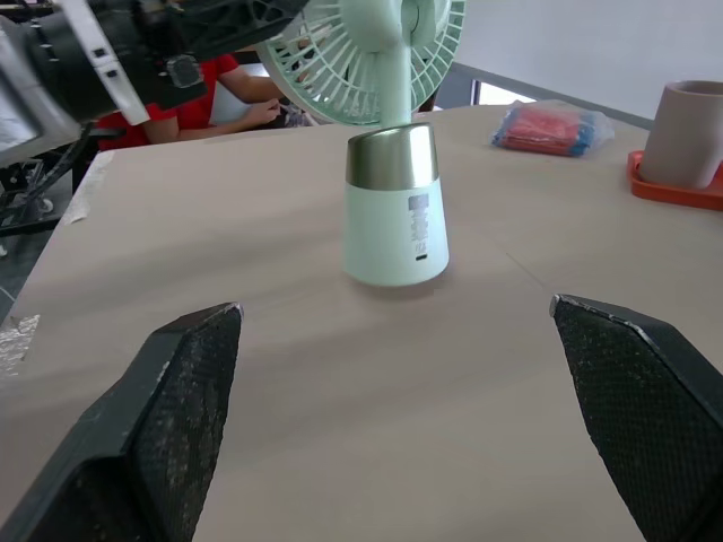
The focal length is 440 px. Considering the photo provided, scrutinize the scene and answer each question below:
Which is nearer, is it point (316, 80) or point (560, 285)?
point (316, 80)

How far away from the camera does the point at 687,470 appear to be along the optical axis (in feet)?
0.202

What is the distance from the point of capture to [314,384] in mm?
257

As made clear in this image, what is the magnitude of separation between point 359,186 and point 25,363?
0.245 meters

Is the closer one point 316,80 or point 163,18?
point 163,18

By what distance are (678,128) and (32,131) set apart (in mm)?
509

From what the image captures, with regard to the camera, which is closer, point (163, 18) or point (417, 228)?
point (163, 18)

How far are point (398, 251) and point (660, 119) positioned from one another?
329 mm

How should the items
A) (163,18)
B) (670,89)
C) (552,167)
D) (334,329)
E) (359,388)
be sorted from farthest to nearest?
(552,167) > (670,89) > (334,329) > (359,388) > (163,18)

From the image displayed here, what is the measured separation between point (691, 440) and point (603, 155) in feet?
1.900

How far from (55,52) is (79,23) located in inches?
0.74

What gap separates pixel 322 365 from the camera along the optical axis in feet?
0.885

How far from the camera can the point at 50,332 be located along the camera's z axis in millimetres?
308

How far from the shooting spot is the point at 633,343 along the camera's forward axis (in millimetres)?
72

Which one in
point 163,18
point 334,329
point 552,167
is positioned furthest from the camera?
point 552,167

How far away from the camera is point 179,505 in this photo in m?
0.066

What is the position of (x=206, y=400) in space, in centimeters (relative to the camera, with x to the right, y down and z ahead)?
(-2.8, 2.2, 7.8)

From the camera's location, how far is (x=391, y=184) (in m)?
0.288

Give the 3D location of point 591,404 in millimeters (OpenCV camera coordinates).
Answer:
(44, 25, 86)

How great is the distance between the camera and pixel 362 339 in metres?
0.289

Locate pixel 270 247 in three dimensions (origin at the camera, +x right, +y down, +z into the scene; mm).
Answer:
(-83, -23, 390)

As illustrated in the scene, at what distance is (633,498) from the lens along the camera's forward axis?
73 mm

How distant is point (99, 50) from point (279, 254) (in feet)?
0.663
